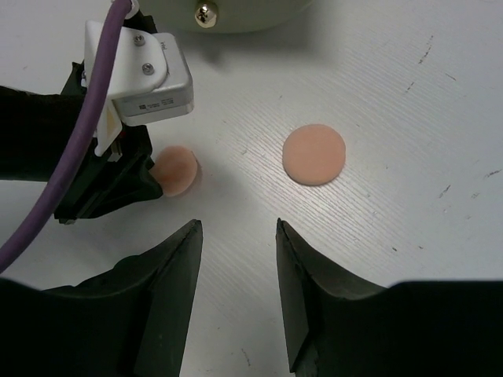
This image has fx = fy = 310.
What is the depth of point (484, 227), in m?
0.261
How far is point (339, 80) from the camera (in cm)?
30.6
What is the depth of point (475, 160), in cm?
27.2
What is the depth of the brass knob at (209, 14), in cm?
28.2
